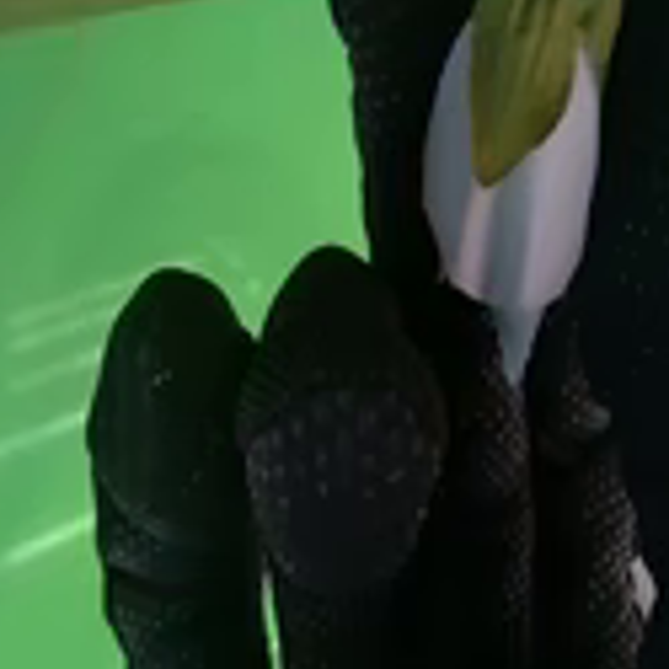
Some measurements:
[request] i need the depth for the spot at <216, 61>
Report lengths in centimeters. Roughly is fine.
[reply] About 112cm.
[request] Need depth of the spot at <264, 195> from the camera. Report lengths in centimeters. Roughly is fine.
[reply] About 117cm.
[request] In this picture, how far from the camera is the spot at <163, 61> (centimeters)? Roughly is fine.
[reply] About 111cm.
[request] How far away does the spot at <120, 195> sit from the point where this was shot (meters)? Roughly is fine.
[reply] About 1.12m.
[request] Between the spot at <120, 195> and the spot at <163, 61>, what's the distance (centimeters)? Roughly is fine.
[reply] About 15cm.
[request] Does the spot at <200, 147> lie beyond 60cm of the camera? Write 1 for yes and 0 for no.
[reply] 1
